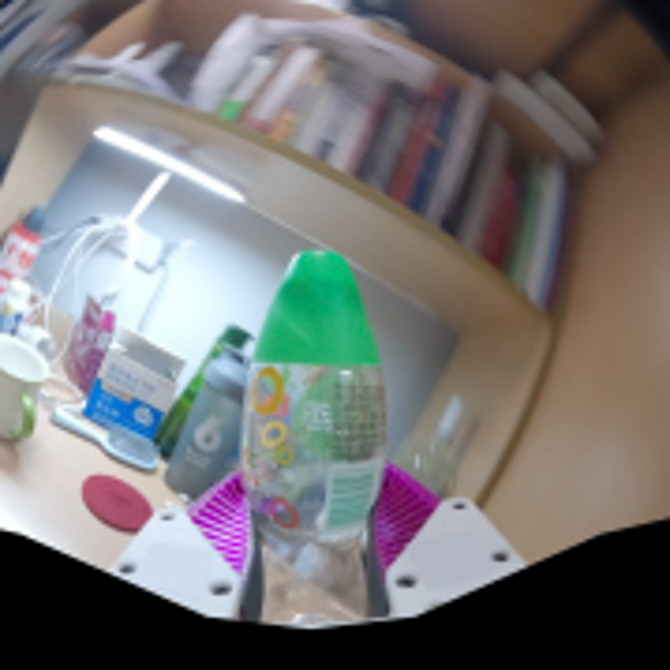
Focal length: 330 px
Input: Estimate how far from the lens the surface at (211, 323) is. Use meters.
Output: 0.675
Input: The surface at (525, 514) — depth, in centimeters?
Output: 29.2
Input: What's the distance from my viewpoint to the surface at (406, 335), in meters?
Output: 0.745
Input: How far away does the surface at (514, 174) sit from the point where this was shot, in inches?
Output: 20.9
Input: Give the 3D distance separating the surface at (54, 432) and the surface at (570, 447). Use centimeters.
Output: 63.8
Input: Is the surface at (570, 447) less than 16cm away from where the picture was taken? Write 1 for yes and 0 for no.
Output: 0
